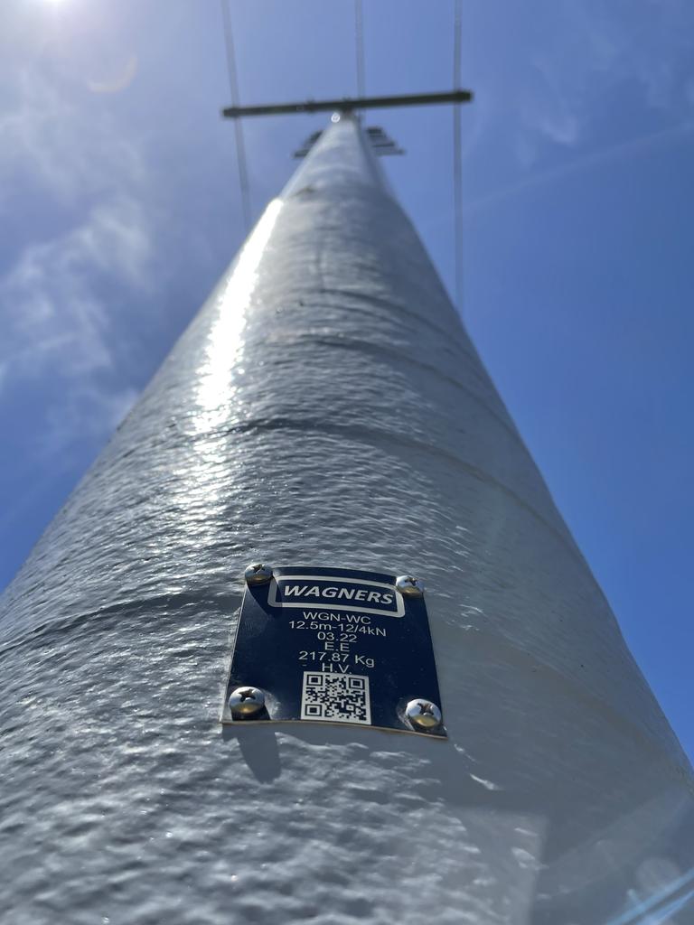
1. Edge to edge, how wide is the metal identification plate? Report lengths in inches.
2.9
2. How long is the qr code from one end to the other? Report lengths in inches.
1.0
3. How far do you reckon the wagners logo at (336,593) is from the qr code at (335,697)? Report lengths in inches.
2.3
